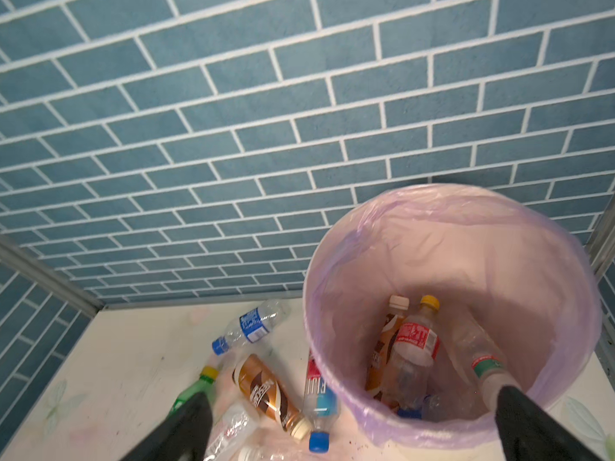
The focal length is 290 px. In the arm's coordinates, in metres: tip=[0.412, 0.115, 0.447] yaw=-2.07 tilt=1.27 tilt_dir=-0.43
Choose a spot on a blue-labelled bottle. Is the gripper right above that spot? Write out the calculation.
Blue-labelled bottle: at (322, 410)
Spot straight below the gripper: below the image
Error right in the image ≈ -0.121 m
Error up in the image ≈ 0.120 m
Image right, in the arm's axes = (cos(yaw), sin(yaw)) = (cos(-2.07), sin(-2.07)) = (-0.479, -0.878)
Image up, in the arm's axes = (-sin(yaw), cos(yaw)) = (0.878, -0.479)
Move = error right × image right + error up × image up = -0.121 × (-0.479, -0.878) + 0.120 × (0.878, -0.479) = (0.163, 0.049) m
Target = tip + move = (0.412, 0.115) + (0.163, 0.049) = (0.575, 0.164) m
Distance to move = √(0.163² + 0.049²) = 0.170 m
Lined up (within 0.02 m)? 0.170 ≥ 0.02, so no
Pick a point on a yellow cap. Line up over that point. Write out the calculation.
Yellow cap: at (427, 300)
Spot straight below the gripper: below the image
Error right in the image ≈ 0.071 m
Error up in the image ≈ 0.241 m
Image right, in the arm's axes = (cos(yaw), sin(yaw)) = (cos(-2.07), sin(-2.07)) = (-0.479, -0.878)
Image up, in the arm's axes = (-sin(yaw), cos(yaw)) = (0.878, -0.479)
Move = error right × image right + error up × image up = 0.071 × (-0.479, -0.878) + 0.241 × (0.878, -0.479) = (0.178, -0.178) m
Target = tip + move = (0.412, 0.115) + (0.178, -0.178) = (0.590, -0.063) m
Distance to move = √(0.178² + (-0.178)²) = 0.252 m
Already lined up (within 0.02 m)? 0.252 ≥ 0.02, so no
